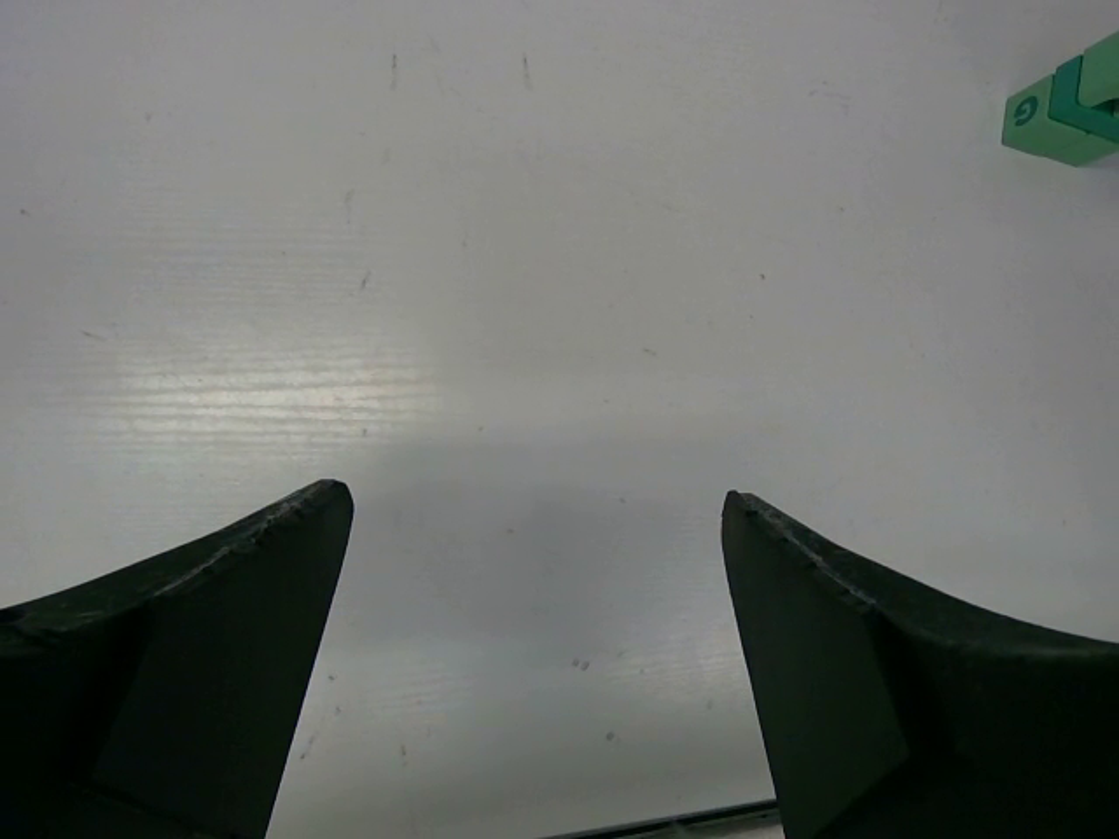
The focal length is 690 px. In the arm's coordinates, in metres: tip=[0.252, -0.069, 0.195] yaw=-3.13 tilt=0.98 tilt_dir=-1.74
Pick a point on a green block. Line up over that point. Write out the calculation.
Green block: at (1032, 131)
Going straight down, the gripper lands at: (451, 487)
Offset right in the picture: about 0.325 m
Offset up in the picture: about 0.204 m
Picture right, in the arm's axes = (cos(yaw), sin(yaw)) = (cos(-3.13), sin(-3.13)) = (-1.000, -0.012)
Picture up, in the arm's axes = (-sin(yaw), cos(yaw)) = (0.012, -1.000)
Move = offset right * picture right + offset up * picture up = 0.325 * (-1.000, -0.012) + 0.204 * (0.012, -1.000) = (-0.323, -0.208) m
Goal = tip + move = (0.252, -0.069) + (-0.323, -0.208) = (-0.071, -0.277) m
Distance to move = sqrt((-0.323)^2 + (-0.208)^2) = 0.384 m
Already lined up (within 0.02 m)? 0.384 >= 0.02, so no
